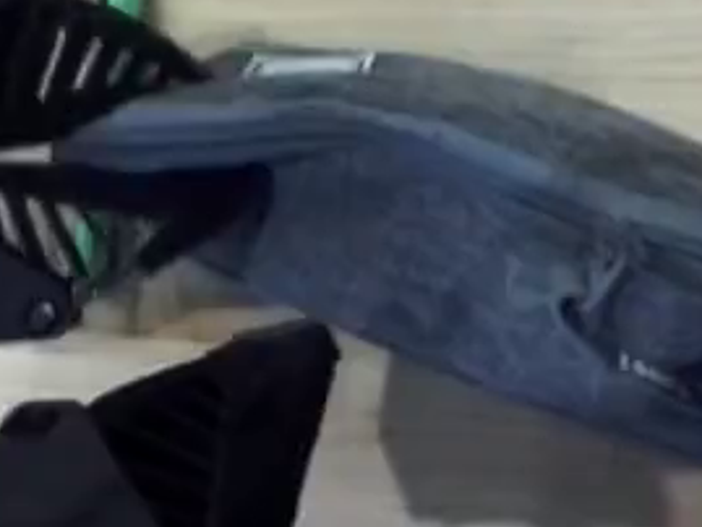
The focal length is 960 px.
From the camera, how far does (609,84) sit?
0.279 metres

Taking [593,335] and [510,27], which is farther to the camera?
[510,27]

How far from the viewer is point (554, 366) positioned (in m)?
0.215

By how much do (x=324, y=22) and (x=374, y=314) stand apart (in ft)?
0.380

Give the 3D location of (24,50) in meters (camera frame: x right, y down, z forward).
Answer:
(-0.071, -0.048, 0.233)

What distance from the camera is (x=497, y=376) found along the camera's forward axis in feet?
0.748

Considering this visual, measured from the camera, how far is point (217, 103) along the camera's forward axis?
226 millimetres

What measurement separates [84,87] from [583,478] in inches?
6.76

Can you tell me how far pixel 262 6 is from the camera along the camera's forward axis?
0.324 metres

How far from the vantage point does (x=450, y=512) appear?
0.293m

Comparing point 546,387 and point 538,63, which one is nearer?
point 546,387

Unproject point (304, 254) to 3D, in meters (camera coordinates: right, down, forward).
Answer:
(-0.011, -0.002, 0.253)

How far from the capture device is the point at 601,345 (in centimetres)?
20.4

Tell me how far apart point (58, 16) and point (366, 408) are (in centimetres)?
14.3

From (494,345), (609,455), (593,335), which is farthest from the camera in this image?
(609,455)

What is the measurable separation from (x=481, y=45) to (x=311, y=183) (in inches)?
3.35

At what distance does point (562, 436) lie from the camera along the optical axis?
28.1 cm

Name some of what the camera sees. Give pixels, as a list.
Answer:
- blue-grey bag (525, 233)
